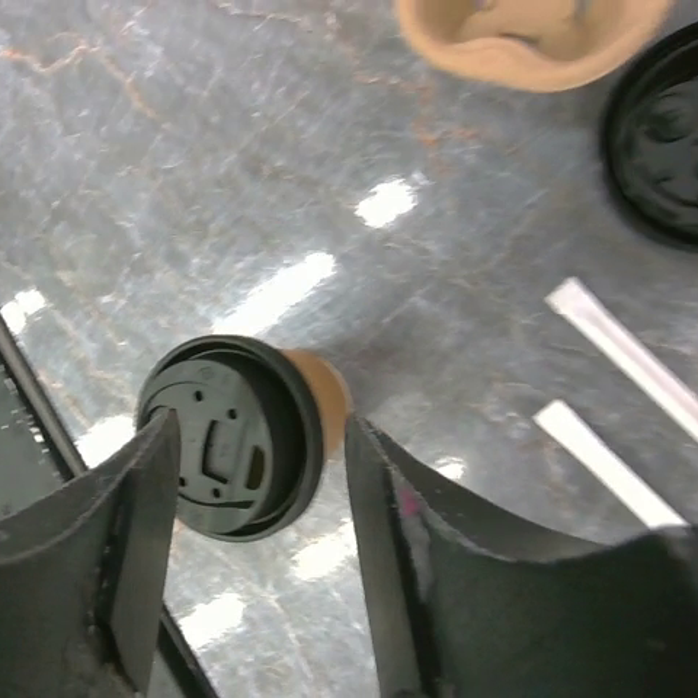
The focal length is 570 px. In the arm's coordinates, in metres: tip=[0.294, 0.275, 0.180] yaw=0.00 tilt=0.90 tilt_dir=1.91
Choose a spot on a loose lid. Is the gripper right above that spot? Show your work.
Loose lid: at (679, 131)
Going straight down, the gripper lands at: (387, 379)
Gap right in the picture ~ 0.126 m
Gap up in the picture ~ 0.108 m
Picture right, in the arm's axes = (cos(yaw), sin(yaw)) = (cos(0.00), sin(0.00)) = (1.000, 0.000)
Picture up, in the arm's axes = (-sin(yaw), cos(yaw)) = (0.000, 1.000)
Move = gap right * picture right + gap up * picture up = 0.126 * (1.000, 0.000) + 0.108 * (0.000, 1.000) = (0.126, 0.108) m
Goal = tip + move = (0.294, 0.275) + (0.126, 0.108) = (0.420, 0.383) m
Distance to move = sqrt(0.126**2 + 0.108**2) = 0.166 m
Lined up (within 0.02 m)? 0.166 >= 0.02, so no
